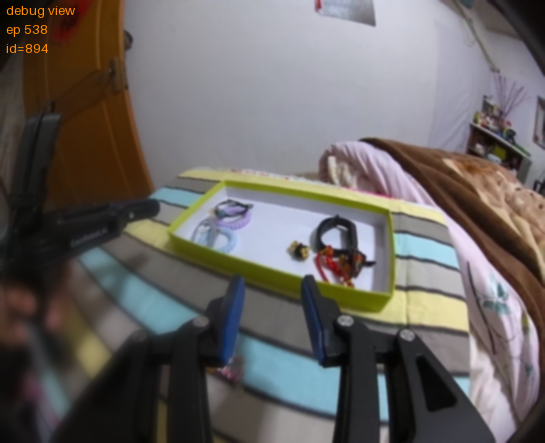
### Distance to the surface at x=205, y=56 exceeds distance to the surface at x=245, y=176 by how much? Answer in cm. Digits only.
39

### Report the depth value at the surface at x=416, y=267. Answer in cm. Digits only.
22

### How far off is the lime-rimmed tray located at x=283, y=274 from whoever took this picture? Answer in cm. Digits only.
20

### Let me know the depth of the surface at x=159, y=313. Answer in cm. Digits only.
20

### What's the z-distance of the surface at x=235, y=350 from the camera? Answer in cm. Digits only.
17

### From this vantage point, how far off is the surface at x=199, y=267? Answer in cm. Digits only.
25

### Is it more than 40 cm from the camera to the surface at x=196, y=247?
No

